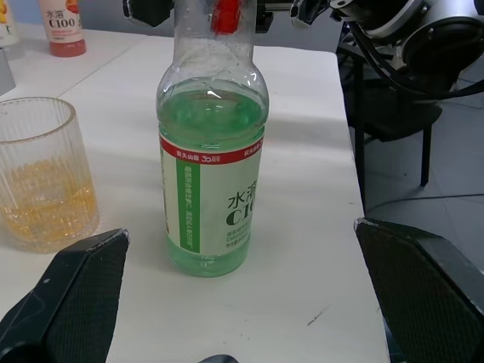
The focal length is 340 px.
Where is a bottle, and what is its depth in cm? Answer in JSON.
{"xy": [213, 93], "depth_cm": 16.2}
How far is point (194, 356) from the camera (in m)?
0.19
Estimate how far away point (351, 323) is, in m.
0.21
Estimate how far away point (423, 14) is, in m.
0.27
